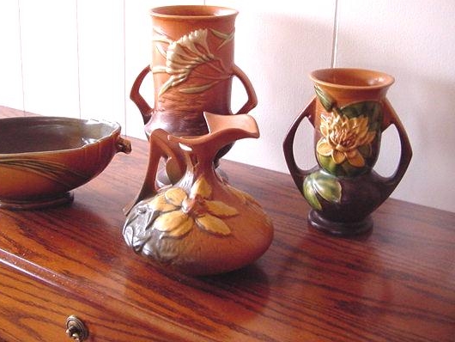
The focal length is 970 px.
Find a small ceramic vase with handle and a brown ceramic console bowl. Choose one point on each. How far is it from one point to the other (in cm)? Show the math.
Small ceramic vase with handle: pixel (347, 149), depth: about 123.9 cm
Brown ceramic console bowl: pixel (24, 157), depth: about 129.2 cm
Gap across the image: about 41.9 cm
Depth gap = 129.2 - 123.9 = 5.3 cm
Straight-line distance = sqrt(gap across the image^2 + depth gap^2) = sqrt(41.9^2 + 5.3^2) = 42.2 cm
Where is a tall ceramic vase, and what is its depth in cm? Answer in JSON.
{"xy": [191, 69], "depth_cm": 132.8}
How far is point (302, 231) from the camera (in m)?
1.295
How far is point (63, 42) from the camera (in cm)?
179.4
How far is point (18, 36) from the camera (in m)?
1.871
